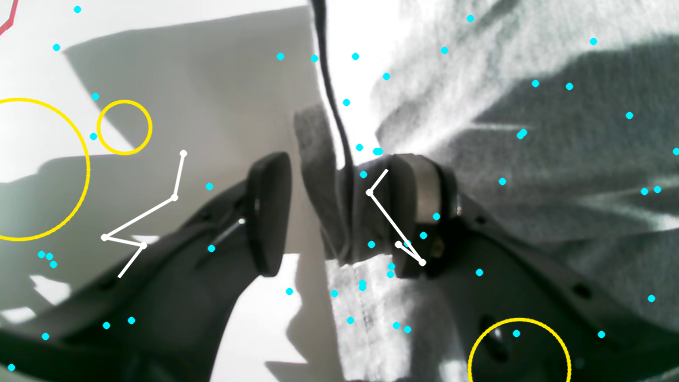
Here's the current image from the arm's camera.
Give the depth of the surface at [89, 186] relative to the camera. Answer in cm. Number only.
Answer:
16.0
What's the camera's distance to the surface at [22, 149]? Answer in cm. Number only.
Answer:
16.6
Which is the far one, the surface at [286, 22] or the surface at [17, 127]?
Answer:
surface at [17, 127]
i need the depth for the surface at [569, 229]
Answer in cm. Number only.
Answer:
11.0
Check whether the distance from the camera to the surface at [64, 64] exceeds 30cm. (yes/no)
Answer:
No
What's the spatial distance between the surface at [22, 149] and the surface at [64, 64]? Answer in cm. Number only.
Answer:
5.6
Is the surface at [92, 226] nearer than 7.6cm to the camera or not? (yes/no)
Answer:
No
